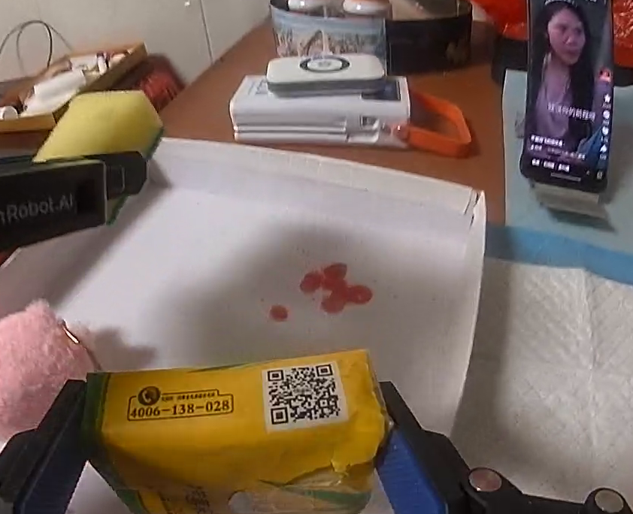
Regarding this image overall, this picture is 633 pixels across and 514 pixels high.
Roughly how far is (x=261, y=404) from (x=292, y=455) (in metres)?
0.01

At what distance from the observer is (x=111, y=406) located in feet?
0.31

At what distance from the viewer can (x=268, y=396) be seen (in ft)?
0.32

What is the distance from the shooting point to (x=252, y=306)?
25.7 cm

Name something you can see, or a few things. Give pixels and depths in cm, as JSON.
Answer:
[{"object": "yellow tissue pack", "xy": [240, 434], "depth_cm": 9.2}]

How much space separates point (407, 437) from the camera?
91 mm

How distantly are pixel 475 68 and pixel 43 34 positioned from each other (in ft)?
2.88

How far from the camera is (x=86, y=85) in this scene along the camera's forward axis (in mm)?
670

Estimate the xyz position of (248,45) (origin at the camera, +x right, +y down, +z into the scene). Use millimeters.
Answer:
(-83, -289, 581)

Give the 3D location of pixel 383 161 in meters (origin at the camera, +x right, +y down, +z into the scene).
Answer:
(0.054, -0.075, 0.363)

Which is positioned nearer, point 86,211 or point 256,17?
point 86,211

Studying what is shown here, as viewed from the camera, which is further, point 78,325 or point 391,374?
point 78,325

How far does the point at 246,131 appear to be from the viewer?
37.8cm

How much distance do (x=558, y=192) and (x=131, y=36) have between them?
0.82m

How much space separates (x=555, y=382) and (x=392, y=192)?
14.9 centimetres

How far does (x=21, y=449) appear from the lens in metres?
0.07

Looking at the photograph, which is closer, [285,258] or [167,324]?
[167,324]

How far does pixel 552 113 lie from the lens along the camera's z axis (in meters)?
0.30
